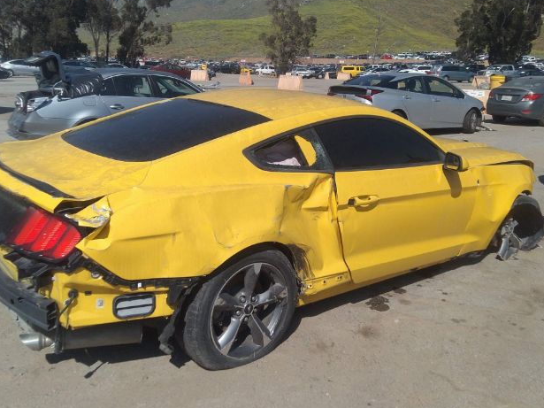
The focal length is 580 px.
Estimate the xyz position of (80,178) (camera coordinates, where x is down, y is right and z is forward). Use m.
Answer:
(-0.14, -1.03, 3.08)

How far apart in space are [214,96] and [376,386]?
2340mm

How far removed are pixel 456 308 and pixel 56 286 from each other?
2.87 metres

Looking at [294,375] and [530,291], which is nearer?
[294,375]

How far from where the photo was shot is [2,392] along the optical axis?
3073 mm

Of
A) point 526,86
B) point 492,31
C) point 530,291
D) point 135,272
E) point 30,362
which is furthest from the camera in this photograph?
point 492,31

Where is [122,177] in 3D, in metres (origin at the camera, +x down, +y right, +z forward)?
(-0.14, -0.79, 3.03)

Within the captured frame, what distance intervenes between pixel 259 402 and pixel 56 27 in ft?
158

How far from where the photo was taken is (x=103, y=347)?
353cm

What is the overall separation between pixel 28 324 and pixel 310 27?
169 feet

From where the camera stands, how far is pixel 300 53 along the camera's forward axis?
5277 cm

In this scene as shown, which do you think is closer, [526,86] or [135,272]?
[135,272]

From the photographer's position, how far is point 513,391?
3327mm

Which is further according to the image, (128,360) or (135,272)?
(128,360)

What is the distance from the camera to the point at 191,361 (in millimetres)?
3430

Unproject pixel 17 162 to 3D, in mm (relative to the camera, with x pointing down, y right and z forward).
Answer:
(-253, -1549, 3481)

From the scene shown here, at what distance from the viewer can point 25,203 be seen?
2975mm

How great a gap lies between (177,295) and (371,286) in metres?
2.11

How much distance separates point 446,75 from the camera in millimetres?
42913

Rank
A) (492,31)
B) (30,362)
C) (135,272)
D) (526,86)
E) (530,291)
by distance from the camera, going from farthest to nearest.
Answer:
(492,31)
(526,86)
(530,291)
(30,362)
(135,272)

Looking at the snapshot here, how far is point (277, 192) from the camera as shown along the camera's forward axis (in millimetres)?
3314

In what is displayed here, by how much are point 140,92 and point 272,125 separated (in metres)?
7.06

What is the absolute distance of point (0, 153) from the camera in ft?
12.3
